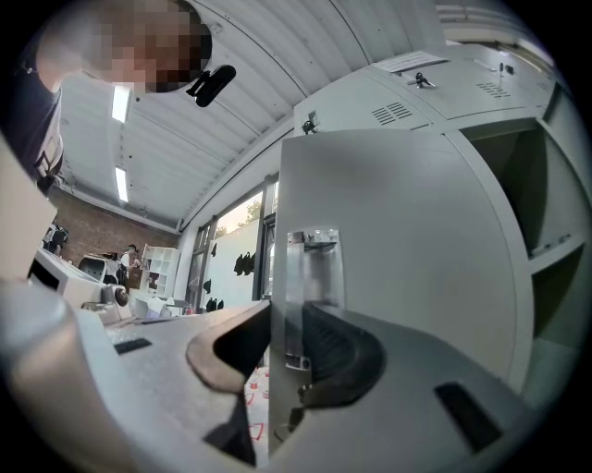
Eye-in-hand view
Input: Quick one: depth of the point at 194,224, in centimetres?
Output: It's 308.1 centimetres away.
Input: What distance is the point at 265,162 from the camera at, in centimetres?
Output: It's 158.4 centimetres away.
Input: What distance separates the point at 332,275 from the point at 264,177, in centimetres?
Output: Close to 194.3 centimetres.
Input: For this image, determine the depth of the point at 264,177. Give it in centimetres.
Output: I'd say 182.5 centimetres.
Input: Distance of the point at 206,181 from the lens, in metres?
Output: Close to 2.191 metres.
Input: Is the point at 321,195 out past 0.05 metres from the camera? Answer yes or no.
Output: yes
